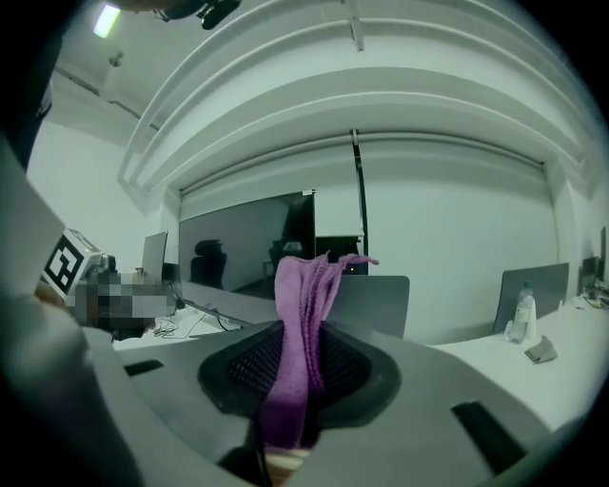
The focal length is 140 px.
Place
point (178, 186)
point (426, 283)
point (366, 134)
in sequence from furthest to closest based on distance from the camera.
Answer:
point (178, 186) > point (366, 134) > point (426, 283)

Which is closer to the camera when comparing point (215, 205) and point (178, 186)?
point (215, 205)

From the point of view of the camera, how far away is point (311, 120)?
62.7 cm

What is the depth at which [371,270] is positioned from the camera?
66.1 cm

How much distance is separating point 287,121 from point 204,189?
3.249 ft

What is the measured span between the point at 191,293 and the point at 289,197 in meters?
0.540

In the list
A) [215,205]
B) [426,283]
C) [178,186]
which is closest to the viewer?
[426,283]

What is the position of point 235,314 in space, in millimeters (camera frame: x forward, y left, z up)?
(393, 208, -201)

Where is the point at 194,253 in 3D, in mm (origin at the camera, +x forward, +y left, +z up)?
(464, 409, -18)

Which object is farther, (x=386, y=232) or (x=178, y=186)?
(x=178, y=186)

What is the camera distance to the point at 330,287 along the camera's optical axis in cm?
9.9

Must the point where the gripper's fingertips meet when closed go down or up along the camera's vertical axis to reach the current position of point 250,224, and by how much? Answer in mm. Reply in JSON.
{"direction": "up", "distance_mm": 119}

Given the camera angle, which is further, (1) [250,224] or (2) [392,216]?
(2) [392,216]

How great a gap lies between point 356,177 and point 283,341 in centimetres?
82.4

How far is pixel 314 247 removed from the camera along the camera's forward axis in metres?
0.306

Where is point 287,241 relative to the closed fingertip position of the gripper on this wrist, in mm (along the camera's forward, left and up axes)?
(220, 29, 70)

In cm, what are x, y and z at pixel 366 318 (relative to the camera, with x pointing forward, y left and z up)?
(39.3, -19.3, -21.2)

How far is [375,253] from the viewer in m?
0.660

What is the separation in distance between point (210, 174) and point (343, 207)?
116.9cm

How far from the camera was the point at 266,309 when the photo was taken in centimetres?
35.1

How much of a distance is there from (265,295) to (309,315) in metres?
0.284

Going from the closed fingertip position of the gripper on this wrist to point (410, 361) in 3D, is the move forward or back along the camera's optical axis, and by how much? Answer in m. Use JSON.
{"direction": "back", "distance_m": 0.068}

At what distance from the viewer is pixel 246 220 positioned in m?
0.370

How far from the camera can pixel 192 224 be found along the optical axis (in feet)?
1.544

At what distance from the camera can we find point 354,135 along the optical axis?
670mm

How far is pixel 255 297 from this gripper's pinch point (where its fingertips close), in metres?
0.295

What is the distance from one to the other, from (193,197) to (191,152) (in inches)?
17.05
